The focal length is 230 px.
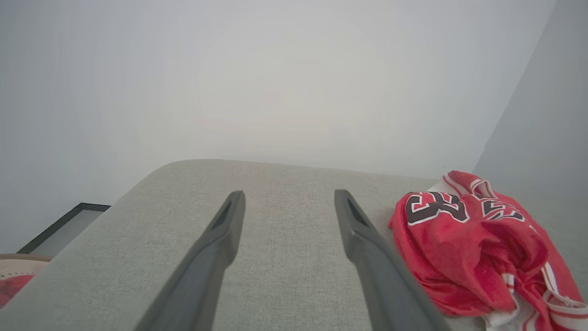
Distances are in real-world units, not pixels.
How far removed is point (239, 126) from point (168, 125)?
21.1 centimetres

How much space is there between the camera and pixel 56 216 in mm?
724

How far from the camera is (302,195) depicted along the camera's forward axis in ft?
1.228

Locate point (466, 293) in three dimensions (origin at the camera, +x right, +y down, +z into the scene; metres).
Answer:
(0.161, 0.124, 0.200)

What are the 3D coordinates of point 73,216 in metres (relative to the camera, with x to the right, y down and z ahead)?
(-0.815, 0.210, 0.800)

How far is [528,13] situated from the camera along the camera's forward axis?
494 mm

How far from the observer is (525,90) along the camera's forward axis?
58.4cm

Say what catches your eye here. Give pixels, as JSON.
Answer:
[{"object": "cream-rimmed container", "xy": [16, 271]}]

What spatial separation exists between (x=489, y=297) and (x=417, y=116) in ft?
1.795

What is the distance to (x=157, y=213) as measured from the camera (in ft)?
1.078

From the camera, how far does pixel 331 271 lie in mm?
250

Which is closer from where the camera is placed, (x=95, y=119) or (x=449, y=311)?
(x=449, y=311)

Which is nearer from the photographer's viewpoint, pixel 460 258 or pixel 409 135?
pixel 460 258

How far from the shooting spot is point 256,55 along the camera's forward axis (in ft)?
1.858

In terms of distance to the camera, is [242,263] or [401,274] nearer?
[401,274]

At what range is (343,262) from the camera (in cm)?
26.1

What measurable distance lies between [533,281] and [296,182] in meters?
0.312

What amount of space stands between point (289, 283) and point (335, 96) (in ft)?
1.645
